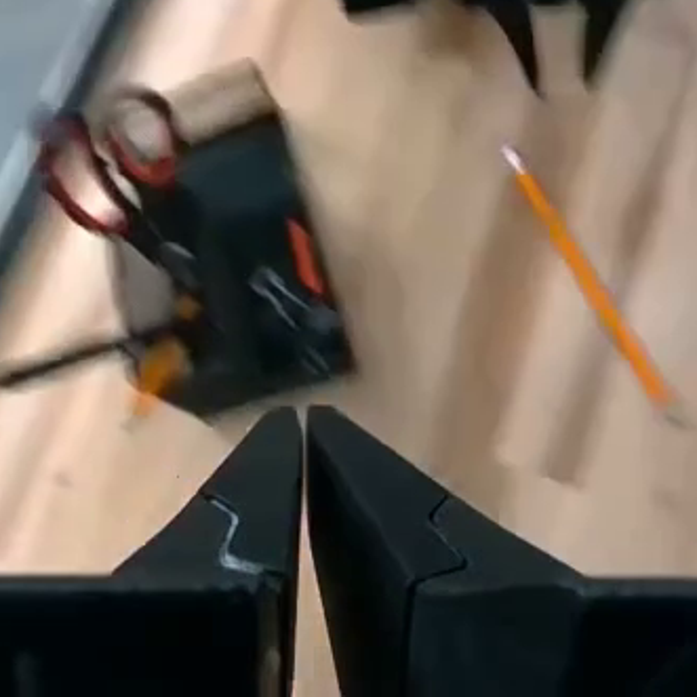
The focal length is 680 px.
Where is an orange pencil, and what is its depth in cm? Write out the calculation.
Position in the image: (628, 342)
Edges: (502, 148), (680, 424)
Apparent size = √((680 - 502)² + (424 - 148)²) = 328 px
Physical size ≈ 19.0 cm
Distance = focal length × physical size / apparent size = 680 × 19.0 / 328 = 39.4 cm
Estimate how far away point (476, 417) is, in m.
0.389
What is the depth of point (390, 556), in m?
0.062
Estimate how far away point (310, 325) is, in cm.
41.2
